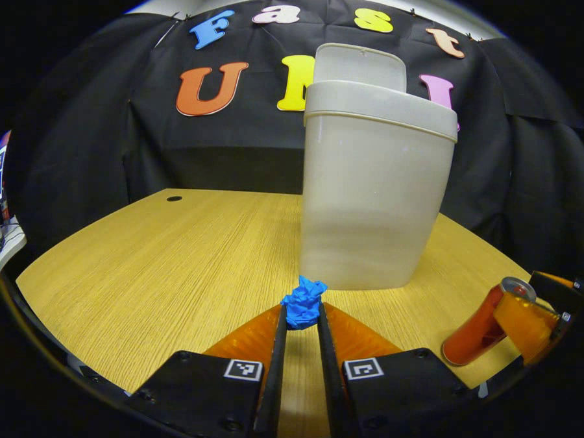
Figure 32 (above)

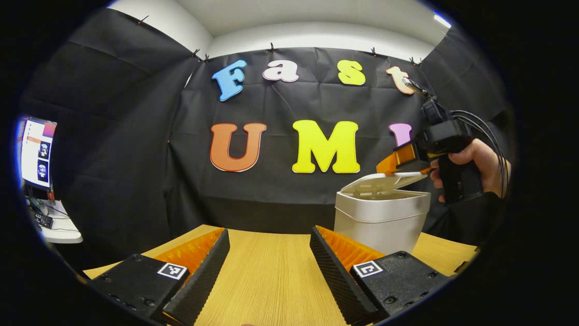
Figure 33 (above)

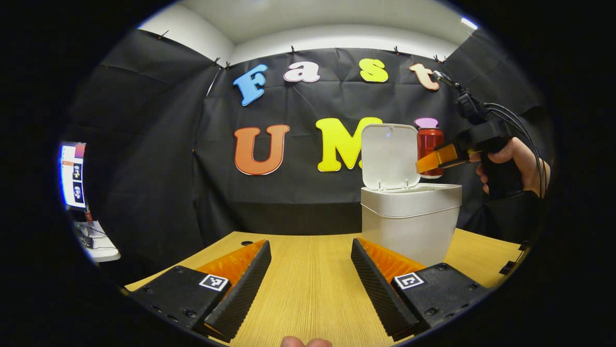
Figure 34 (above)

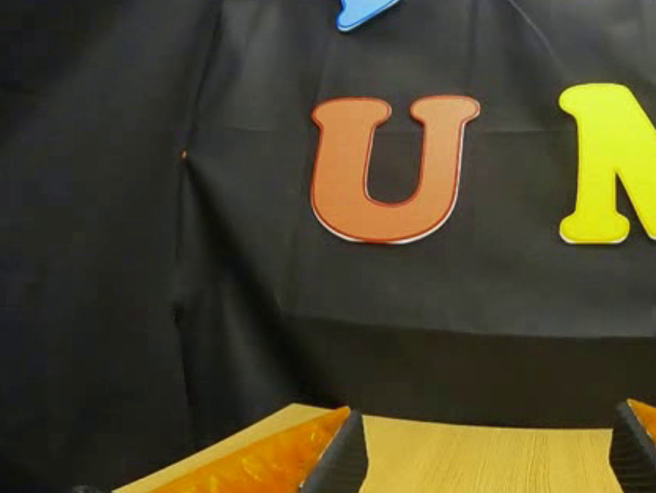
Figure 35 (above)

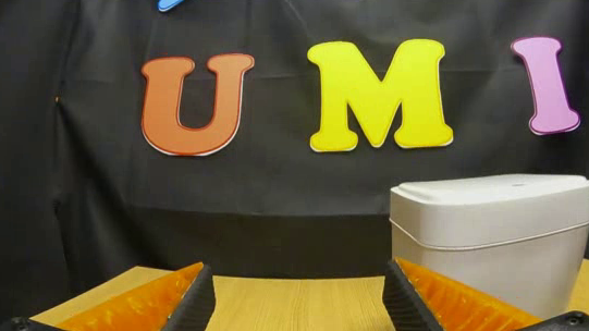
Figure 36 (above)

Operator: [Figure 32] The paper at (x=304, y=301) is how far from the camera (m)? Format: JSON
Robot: {"value_m": 0.140}
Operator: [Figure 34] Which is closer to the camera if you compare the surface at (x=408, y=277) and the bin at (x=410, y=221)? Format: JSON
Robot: {"value": "surface at (x=408, y=277)"}
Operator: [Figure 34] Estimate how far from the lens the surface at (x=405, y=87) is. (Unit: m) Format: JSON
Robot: {"value_m": 0.759}
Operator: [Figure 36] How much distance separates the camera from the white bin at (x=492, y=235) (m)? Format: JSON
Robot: {"value_m": 0.249}
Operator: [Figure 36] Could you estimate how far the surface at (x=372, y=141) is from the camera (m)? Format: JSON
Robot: {"value_m": 0.817}
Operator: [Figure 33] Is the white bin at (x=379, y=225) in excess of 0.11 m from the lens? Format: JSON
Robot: {"value": true}
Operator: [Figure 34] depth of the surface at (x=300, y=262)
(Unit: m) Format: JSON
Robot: {"value_m": 0.448}
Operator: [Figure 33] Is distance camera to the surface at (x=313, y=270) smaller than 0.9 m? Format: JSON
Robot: {"value": true}
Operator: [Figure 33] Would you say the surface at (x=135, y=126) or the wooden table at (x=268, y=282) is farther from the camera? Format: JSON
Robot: {"value": "surface at (x=135, y=126)"}
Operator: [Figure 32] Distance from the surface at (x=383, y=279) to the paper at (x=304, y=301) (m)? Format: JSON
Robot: {"value_m": 0.168}
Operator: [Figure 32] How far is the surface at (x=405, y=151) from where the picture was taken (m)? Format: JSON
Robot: {"value_m": 0.180}
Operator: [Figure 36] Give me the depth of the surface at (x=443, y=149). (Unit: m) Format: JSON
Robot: {"value_m": 0.799}
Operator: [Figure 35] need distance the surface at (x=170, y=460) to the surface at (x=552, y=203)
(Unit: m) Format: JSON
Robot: {"value_m": 0.892}
